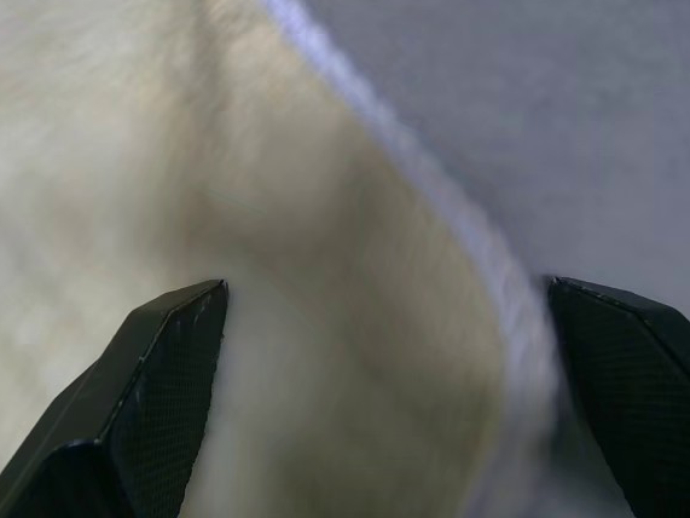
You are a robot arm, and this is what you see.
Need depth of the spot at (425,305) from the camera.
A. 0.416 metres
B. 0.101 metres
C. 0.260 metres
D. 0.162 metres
B
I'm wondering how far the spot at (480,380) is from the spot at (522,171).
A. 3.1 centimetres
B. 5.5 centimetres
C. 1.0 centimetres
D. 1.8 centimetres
B
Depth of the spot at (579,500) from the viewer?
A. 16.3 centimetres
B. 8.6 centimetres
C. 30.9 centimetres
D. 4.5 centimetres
B
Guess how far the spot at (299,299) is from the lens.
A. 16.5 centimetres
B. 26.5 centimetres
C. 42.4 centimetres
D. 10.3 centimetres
D
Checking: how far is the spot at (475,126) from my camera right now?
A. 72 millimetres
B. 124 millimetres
B
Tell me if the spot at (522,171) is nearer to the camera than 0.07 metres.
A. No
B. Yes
A
